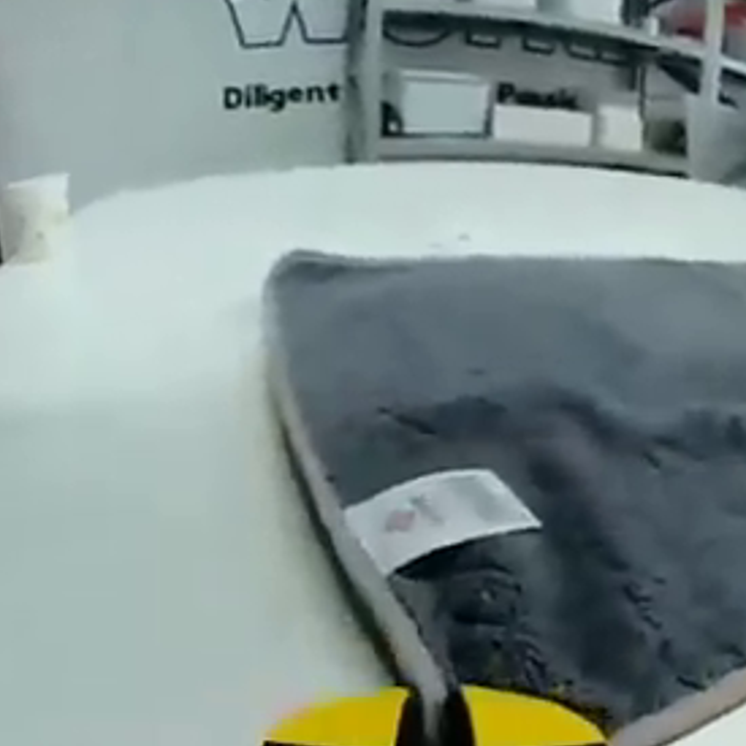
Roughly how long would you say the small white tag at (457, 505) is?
1.9 inches

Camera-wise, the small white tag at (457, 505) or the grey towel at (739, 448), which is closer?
the small white tag

